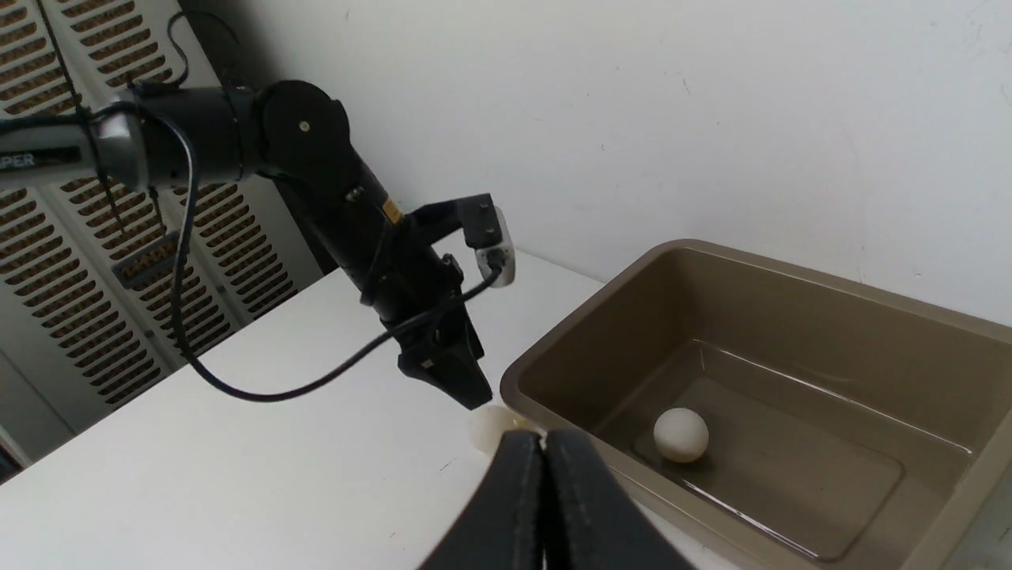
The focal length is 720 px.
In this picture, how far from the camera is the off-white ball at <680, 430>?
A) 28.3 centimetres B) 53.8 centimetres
B)
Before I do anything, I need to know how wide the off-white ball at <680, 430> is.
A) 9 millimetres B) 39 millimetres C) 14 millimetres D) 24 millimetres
B)
